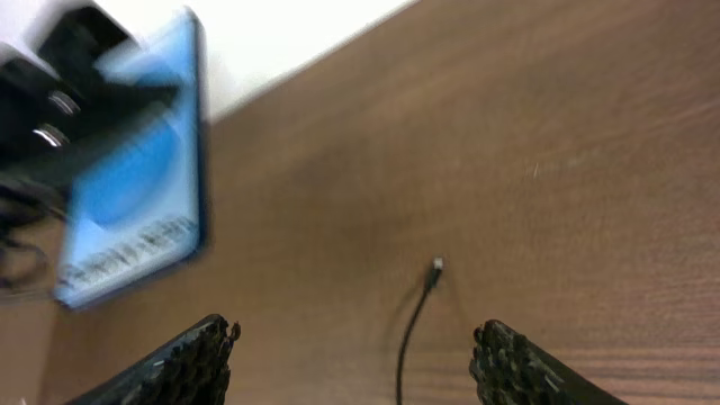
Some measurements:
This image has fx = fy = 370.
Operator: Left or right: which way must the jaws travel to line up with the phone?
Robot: left
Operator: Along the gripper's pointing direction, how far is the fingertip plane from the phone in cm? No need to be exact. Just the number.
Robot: 5
